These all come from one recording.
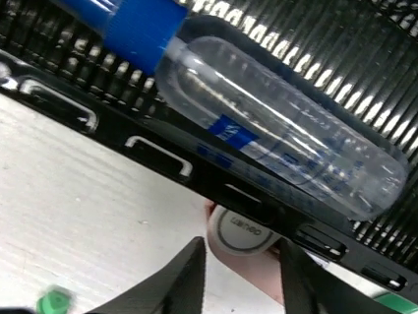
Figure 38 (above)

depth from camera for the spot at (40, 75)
approximately 3.8 in

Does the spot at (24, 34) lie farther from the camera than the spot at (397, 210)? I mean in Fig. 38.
no

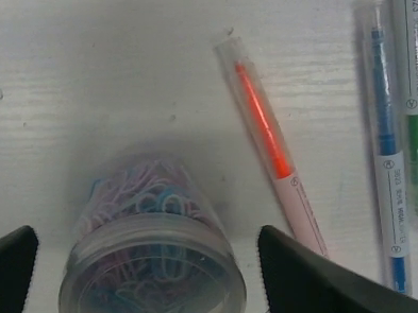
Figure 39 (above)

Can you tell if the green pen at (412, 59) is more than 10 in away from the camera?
no

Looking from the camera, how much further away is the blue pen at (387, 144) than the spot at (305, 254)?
approximately 1.8 in

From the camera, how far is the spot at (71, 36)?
approximately 5.6 in

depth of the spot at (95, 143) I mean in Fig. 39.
approximately 6.1 in

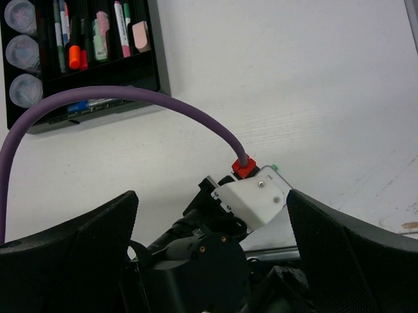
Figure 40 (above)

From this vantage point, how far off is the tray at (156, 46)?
approximately 16.7 in

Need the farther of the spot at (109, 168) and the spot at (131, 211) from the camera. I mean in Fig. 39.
the spot at (109, 168)

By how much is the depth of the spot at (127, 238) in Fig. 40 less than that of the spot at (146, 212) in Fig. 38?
1.2 in

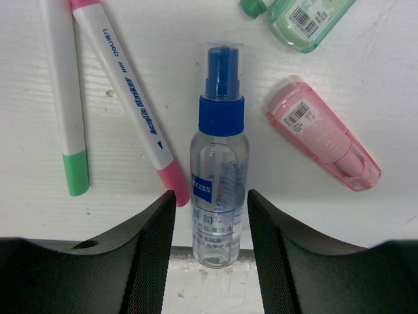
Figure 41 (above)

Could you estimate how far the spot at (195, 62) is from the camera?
approximately 5.1 in

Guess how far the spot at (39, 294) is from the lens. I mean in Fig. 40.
approximately 2.6 in

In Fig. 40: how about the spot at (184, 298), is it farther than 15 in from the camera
no

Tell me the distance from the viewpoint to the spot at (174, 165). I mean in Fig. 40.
approximately 17.3 in

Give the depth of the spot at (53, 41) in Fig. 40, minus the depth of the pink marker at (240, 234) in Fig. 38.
13.9 in

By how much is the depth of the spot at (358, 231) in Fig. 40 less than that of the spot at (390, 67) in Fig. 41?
2.0 in

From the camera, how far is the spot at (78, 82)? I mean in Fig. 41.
approximately 5.2 in

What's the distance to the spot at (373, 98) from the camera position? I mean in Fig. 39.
approximately 6.2 in

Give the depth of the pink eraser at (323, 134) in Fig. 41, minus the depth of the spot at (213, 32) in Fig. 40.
-12.1 in

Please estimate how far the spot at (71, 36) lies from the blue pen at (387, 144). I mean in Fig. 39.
approximately 4.8 in

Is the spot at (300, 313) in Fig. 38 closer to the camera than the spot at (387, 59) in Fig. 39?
yes

